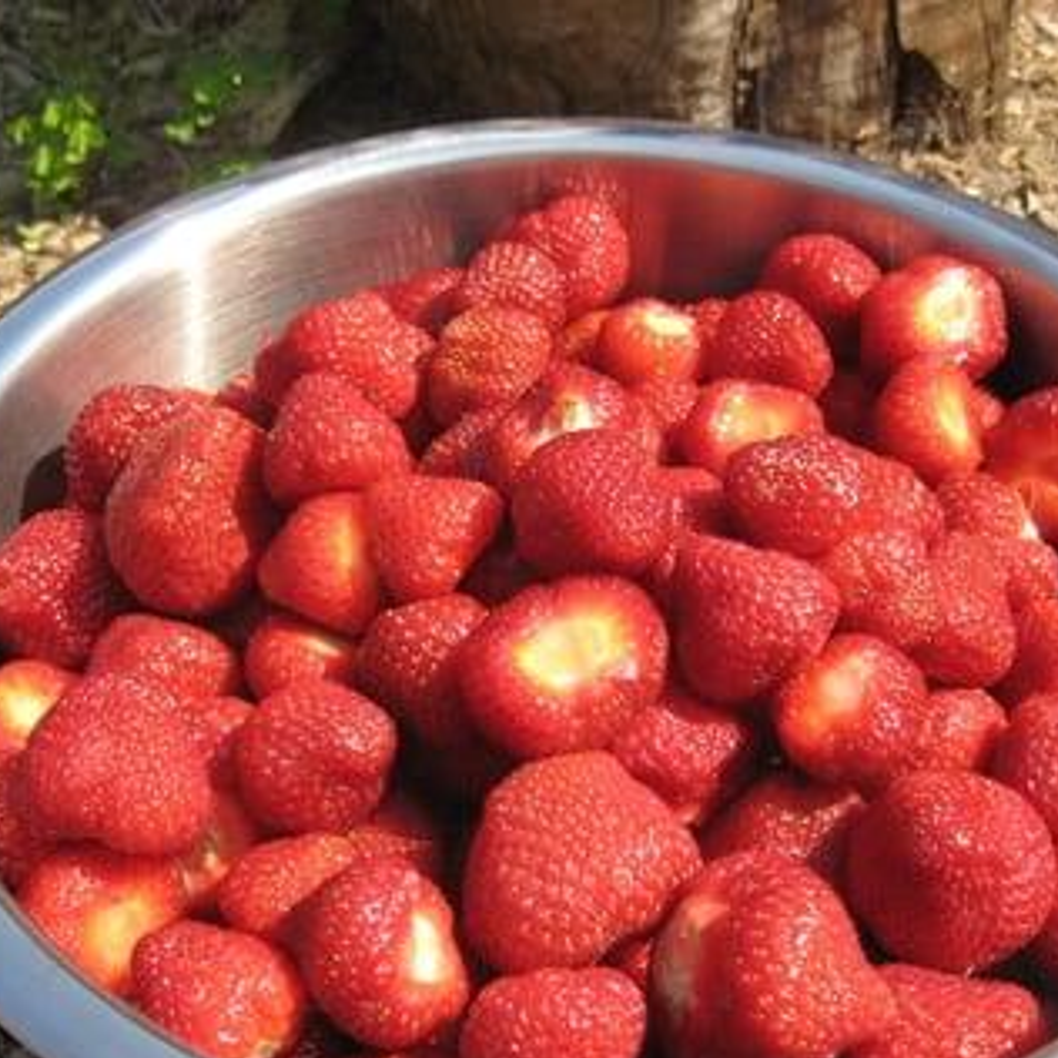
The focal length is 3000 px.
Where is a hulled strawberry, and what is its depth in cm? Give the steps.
Position in the image: (570, 865)
Edges: (467, 942), (657, 798)
Size in the image = √((657 - 467)² + (942 - 798)²) = 238 px
Physical size ≈ 4.0 cm
Distance from the camera = focal length · physical size / size in the image = 3000 · 4.0 / 238 = 50.4 cm
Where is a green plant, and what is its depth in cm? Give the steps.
Position in the image: (58, 148)
Edges: (41, 212), (75, 95)
Size in the image = √((75 - 41)² + (212 - 95)²) = 122 px
Physical size ≈ 3.5 cm
Distance from the camera = focal length · physical size / size in the image = 3000 · 3.5 / 122 = 86.1 cm
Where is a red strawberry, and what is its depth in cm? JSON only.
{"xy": [761, 979], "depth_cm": 48.1}
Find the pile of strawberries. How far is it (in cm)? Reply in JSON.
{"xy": [597, 698], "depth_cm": 52.1}
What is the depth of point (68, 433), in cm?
61.4
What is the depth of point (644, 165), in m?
0.649
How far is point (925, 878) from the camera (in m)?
0.504
